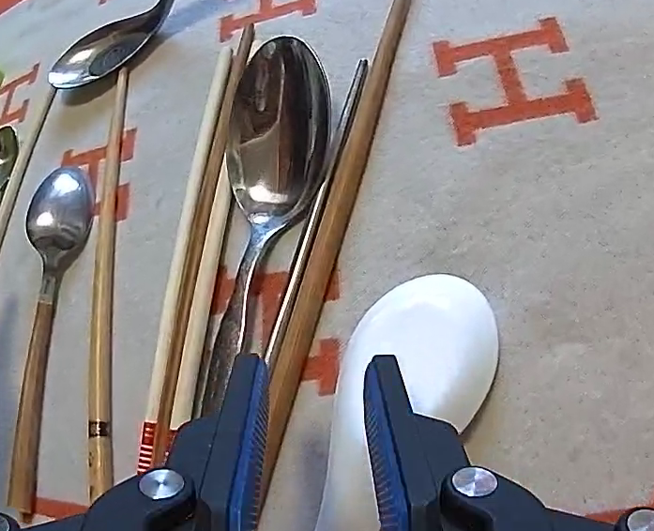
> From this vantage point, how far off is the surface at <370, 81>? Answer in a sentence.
The depth of the surface at <370, 81> is 0.191 m.
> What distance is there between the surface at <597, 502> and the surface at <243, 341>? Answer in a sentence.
The distance from the surface at <597, 502> to the surface at <243, 341> is 0.114 m.
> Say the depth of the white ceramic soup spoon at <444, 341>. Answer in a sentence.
From where the picture was taken, the white ceramic soup spoon at <444, 341> is about 0.144 m away.
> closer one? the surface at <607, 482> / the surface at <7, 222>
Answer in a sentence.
Of the surface at <607, 482> and the surface at <7, 222>, the camera is closer to the surface at <607, 482>.
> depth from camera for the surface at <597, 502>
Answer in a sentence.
The depth of the surface at <597, 502> is 0.125 m.
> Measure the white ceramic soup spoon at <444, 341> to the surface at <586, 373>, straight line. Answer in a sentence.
The vector from the white ceramic soup spoon at <444, 341> to the surface at <586, 373> has a length of 0.039 m.
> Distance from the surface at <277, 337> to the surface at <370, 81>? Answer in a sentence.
Taking depth into account, the surface at <370, 81> and the surface at <277, 337> are 0.092 m apart.
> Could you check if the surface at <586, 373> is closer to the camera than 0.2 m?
yes
